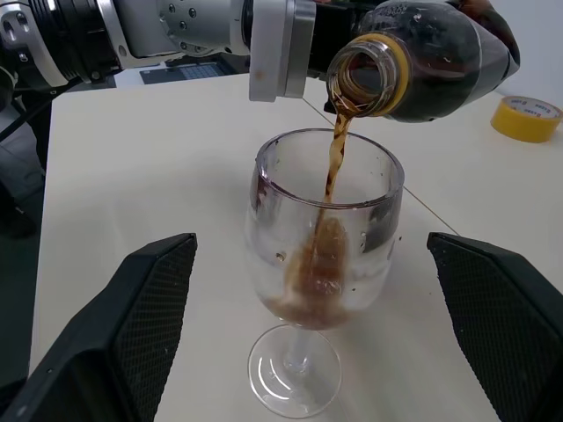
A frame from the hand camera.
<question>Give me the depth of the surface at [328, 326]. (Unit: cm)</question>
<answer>16.2 cm</answer>
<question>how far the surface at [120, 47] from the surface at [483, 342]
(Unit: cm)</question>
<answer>24.9 cm</answer>
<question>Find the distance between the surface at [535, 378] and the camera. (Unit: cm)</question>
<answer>6.2 cm</answer>
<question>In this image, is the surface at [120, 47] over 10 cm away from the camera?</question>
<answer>yep</answer>
